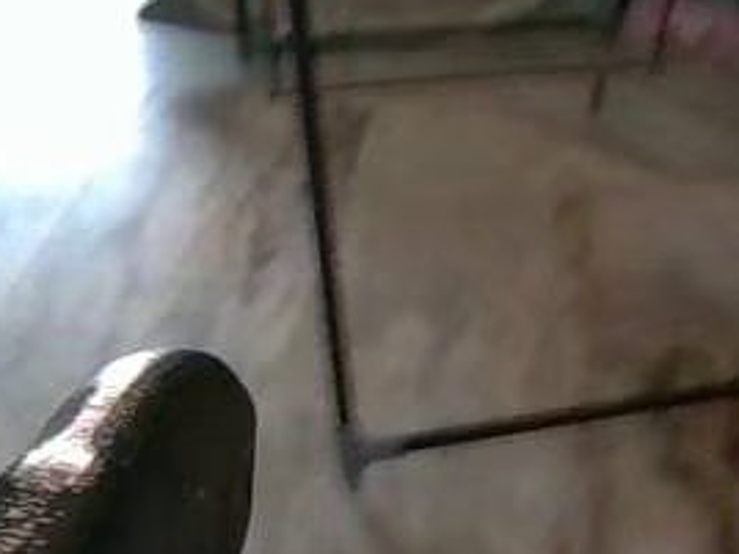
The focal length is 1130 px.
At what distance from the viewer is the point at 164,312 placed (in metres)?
1.186

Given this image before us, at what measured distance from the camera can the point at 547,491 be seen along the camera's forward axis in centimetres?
98.9

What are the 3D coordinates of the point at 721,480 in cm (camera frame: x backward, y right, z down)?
(-99.7, 32.7, 19.0)

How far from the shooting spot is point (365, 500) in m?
0.988

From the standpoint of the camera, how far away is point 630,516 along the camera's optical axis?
964mm

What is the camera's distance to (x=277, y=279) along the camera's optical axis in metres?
1.226

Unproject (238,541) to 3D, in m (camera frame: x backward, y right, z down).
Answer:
(-0.104, -0.012, 0.024)

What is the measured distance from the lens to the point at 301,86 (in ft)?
2.900

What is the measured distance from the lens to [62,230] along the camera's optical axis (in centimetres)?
129.1

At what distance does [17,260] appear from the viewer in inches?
49.13

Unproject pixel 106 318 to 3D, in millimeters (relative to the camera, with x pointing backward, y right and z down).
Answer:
(-1177, -261, 44)

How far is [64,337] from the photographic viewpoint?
1155 mm

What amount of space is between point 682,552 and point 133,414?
3.033 ft
